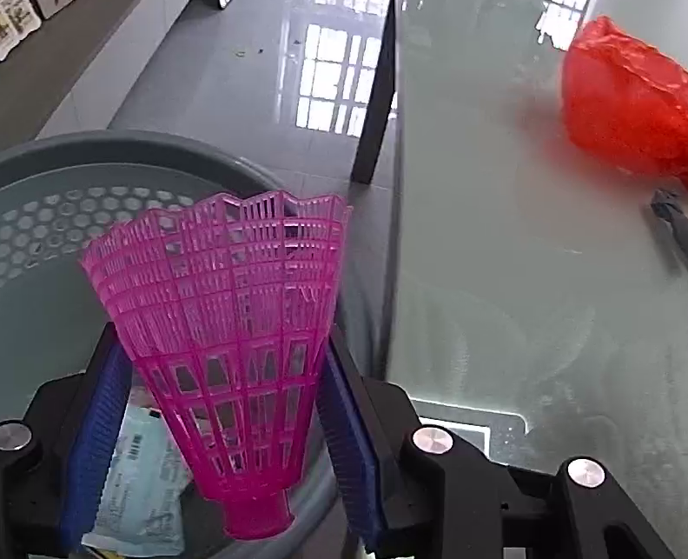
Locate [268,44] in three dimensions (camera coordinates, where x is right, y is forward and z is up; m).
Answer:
(-0.235, 1.673, 0.792)

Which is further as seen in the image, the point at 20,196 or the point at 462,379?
the point at 20,196

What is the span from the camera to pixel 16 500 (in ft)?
0.200

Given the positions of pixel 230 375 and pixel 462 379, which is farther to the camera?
pixel 462 379

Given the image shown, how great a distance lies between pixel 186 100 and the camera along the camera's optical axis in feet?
4.626

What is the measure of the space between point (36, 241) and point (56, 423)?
0.276 metres

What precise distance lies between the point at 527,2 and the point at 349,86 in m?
1.200

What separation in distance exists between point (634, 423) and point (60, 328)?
0.372 metres

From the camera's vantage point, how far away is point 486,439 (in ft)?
0.648

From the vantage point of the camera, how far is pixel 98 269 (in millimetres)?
99

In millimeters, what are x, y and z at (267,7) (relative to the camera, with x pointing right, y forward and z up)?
(-258, 1833, 1032)

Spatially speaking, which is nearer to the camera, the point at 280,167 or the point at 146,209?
the point at 146,209

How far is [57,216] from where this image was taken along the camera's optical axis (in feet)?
0.984

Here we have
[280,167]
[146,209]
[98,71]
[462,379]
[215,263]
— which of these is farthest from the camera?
[280,167]

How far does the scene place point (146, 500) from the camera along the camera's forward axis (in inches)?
12.69

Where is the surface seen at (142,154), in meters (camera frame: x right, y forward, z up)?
(-0.116, 0.287, 0.072)

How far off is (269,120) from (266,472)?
141.8 cm

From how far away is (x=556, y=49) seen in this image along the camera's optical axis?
407mm

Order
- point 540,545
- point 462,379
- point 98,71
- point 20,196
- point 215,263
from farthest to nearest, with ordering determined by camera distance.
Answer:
point 98,71
point 20,196
point 462,379
point 215,263
point 540,545

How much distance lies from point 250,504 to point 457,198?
7.95 inches

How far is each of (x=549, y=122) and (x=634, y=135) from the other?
0.070 meters

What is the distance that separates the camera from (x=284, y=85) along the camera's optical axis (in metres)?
1.539

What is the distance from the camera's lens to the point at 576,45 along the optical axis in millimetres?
280
